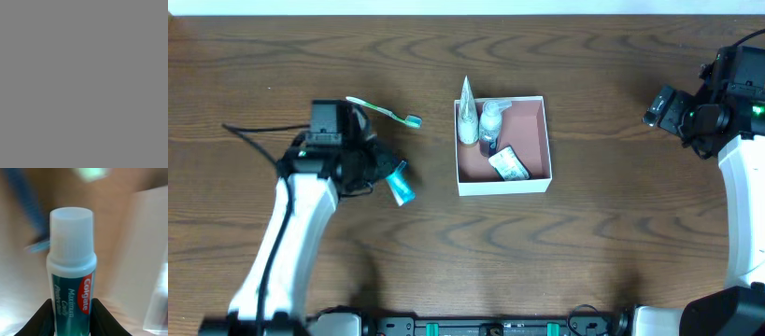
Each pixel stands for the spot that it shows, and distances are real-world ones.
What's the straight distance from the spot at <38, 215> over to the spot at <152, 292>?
Around 17.3cm
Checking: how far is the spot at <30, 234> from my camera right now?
Around 19.2cm
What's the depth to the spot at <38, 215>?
Around 19.3cm
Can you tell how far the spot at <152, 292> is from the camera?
Around 19.5cm
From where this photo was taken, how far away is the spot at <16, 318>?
Around 20.3cm
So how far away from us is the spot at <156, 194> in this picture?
Around 23.1cm
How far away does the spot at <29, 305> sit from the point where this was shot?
Around 20.9cm
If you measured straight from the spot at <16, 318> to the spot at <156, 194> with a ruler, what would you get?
Around 26.8cm
